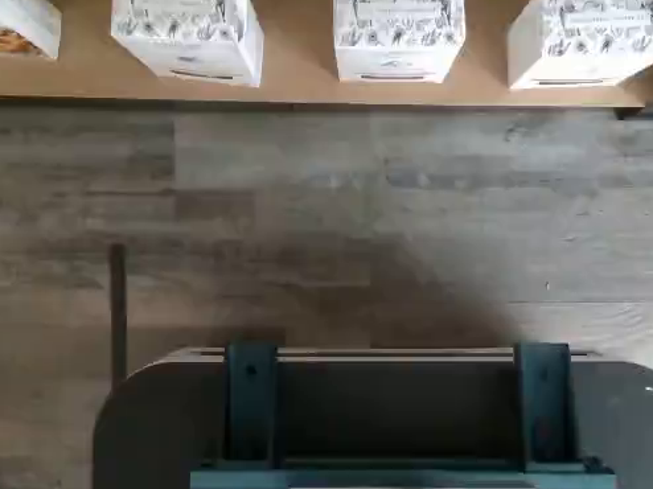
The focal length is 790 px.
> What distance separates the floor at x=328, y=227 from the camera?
1001mm
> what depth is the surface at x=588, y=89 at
919mm
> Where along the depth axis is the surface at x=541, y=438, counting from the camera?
615mm
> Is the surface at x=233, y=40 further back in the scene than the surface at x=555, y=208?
no
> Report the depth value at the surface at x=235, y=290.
1006mm
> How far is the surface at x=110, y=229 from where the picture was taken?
1013mm
